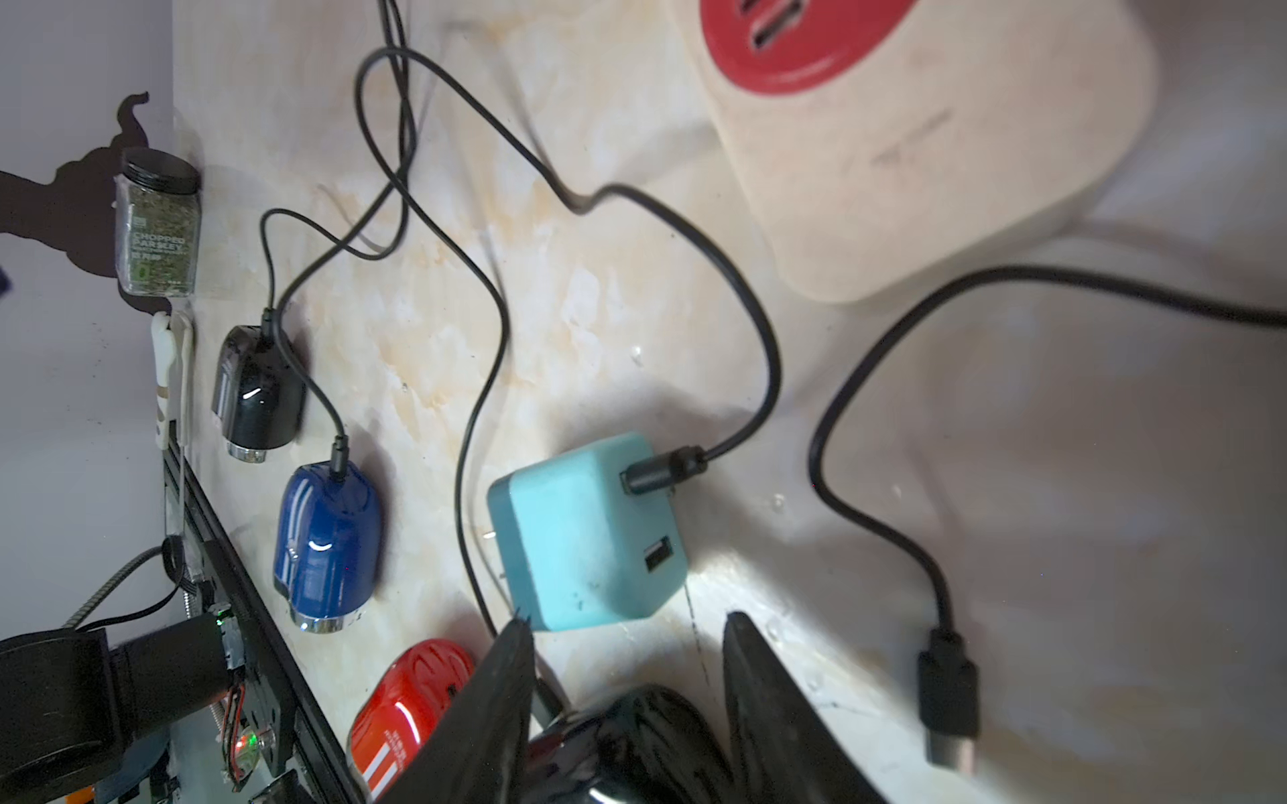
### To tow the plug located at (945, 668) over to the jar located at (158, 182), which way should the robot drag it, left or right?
left

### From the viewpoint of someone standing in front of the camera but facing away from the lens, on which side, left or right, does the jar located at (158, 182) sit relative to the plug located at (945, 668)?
left

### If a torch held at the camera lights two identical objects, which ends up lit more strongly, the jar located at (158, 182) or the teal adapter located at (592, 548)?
the teal adapter

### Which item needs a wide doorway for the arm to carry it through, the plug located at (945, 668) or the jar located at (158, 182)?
the jar

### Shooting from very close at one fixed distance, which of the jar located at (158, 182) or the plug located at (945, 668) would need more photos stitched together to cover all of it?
the jar

